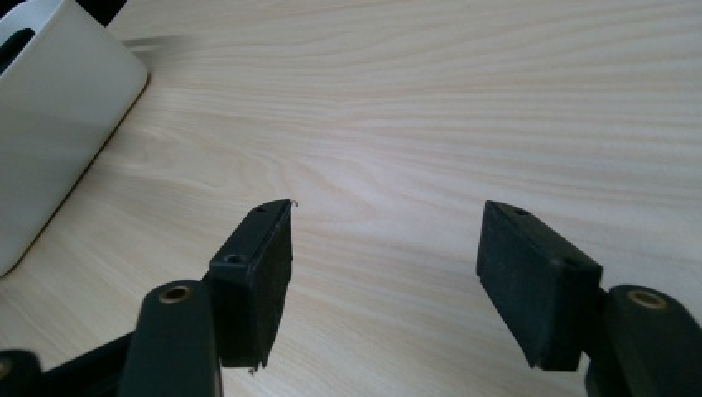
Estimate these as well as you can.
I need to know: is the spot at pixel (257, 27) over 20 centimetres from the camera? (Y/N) Y
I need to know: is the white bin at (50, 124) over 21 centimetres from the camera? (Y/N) Y
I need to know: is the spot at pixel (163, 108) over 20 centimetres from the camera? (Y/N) Y
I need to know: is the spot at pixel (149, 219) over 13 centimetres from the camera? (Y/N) Y
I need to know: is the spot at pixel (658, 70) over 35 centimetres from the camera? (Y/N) N
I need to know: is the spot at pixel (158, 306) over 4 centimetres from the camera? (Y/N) Y
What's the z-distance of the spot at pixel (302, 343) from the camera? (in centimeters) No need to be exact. 17 centimetres
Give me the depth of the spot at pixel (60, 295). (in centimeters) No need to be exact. 29 centimetres
